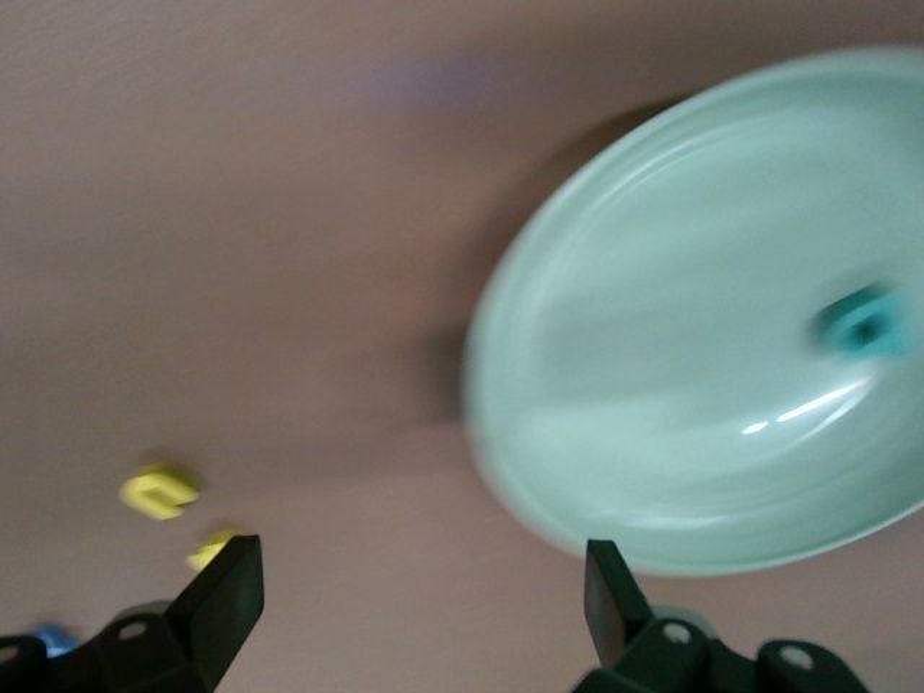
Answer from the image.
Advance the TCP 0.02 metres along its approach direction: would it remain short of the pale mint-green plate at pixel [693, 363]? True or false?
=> True
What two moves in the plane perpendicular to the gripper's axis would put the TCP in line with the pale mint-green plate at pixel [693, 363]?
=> The gripper should go 9.7 centimetres to the right and 4.9 centimetres up.
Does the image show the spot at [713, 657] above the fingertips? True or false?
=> False.
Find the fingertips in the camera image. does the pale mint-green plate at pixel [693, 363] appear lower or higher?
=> The pale mint-green plate at pixel [693, 363] is higher in the camera image.
